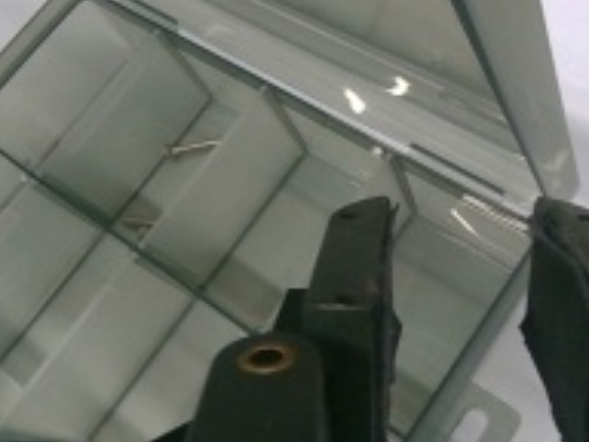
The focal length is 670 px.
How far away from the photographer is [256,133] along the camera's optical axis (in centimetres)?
22.0

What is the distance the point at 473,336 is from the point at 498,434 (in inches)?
1.69

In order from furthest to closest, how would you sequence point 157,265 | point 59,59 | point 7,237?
1. point 59,59
2. point 7,237
3. point 157,265

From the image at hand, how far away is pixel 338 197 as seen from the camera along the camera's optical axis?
237 mm

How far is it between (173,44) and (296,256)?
0.276 feet

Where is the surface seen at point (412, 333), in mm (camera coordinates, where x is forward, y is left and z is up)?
(210, -38, -36)

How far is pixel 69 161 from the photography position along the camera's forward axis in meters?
0.236

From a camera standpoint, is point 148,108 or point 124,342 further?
point 148,108

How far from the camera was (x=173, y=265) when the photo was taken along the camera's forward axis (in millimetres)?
217

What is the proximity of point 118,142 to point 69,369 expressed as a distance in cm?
8.2

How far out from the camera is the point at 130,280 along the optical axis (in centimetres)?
20.9

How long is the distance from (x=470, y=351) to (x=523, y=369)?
4.1cm

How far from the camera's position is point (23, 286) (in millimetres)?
247

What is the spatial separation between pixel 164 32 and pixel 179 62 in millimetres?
13

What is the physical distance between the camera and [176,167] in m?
0.264

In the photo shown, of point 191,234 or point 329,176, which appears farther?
point 329,176

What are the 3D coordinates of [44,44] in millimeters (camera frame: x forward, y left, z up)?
(261, 88, 64)

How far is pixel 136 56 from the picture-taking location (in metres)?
0.237

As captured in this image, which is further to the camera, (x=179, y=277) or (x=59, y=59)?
(x=59, y=59)

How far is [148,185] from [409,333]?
117 millimetres

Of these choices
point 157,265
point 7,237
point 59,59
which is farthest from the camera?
point 59,59

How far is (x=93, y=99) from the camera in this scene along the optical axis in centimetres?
25.8

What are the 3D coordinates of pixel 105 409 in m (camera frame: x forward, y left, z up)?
(0.232, 0.061, -0.062)
